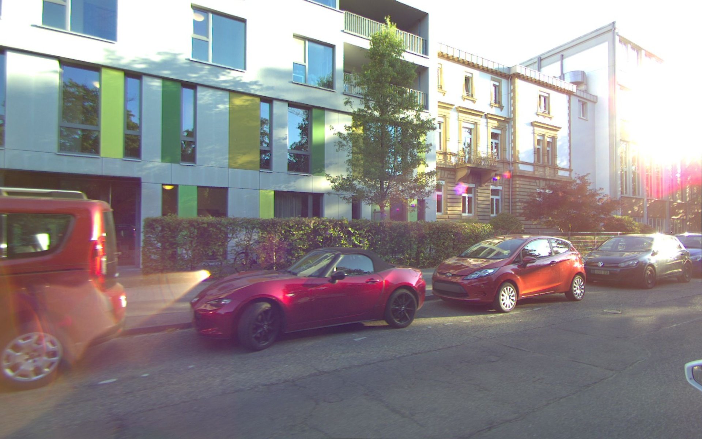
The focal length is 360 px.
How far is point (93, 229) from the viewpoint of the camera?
12.6 feet

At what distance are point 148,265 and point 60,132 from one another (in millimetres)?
6376

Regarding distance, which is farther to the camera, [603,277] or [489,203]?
[489,203]

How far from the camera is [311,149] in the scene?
16171mm

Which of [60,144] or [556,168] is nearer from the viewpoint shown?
[60,144]

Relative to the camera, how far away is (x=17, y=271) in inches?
136

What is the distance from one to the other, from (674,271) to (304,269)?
12.5m

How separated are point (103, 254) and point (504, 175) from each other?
83.5ft

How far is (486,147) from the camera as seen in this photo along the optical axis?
2307 centimetres

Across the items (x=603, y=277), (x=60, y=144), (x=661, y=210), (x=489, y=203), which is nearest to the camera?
(x=603, y=277)

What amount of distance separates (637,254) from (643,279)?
706 mm

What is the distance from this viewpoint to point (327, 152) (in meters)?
16.6

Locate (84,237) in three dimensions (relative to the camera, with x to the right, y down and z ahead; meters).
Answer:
(-2.79, 0.15, 3.73)

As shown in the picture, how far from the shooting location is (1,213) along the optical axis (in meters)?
3.39

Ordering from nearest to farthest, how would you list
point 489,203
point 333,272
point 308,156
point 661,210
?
point 333,272 < point 308,156 < point 489,203 < point 661,210

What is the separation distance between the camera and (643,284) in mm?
9602

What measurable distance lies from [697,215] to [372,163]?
36.6 meters

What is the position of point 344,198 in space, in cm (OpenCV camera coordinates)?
(-43, -106, 1697)

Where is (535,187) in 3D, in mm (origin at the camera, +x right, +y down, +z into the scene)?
(11563, -2136, 22877)

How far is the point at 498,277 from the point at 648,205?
3513 centimetres

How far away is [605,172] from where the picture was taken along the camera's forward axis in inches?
1174

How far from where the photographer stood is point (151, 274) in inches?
376

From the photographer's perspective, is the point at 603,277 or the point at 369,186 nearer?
the point at 603,277
